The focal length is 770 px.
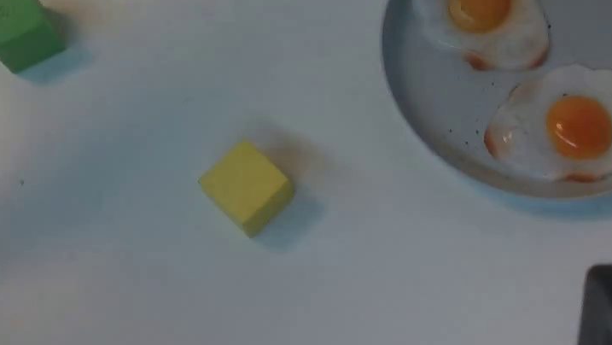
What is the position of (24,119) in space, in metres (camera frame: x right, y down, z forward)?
(-0.165, -0.032, 0.459)

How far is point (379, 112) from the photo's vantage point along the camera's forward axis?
45.3 centimetres

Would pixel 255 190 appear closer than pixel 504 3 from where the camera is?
Yes

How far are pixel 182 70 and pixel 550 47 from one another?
0.221 m

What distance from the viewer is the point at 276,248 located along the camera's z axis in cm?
43.1

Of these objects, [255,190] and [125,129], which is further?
[125,129]

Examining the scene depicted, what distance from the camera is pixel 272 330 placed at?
16.45 inches

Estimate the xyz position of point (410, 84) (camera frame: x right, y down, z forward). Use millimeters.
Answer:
(62, -52, 453)

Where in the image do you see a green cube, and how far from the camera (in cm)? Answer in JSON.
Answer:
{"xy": [15, 26], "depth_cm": 43.3}

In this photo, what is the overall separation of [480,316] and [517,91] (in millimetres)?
130

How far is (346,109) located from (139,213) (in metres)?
0.133

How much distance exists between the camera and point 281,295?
1.388 ft

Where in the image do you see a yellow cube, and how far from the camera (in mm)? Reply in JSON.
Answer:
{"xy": [247, 187], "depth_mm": 406}

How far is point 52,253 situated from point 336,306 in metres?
0.159

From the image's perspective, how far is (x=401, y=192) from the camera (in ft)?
1.436

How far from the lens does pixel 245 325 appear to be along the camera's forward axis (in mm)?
419

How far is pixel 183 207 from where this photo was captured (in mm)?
440

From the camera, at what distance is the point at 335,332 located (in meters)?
0.416
